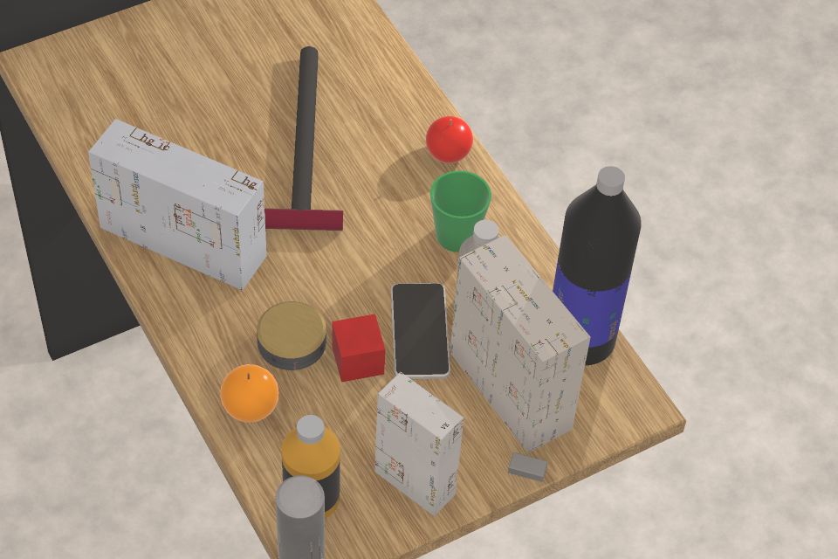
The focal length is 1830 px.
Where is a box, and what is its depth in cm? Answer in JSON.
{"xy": [518, 342], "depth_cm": 206.6}
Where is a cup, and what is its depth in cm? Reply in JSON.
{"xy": [458, 206], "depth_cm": 237.3}
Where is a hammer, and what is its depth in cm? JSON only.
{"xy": [305, 160], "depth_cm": 241.1}
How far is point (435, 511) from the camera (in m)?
2.119
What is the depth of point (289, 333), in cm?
223.3
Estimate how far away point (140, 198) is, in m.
2.265
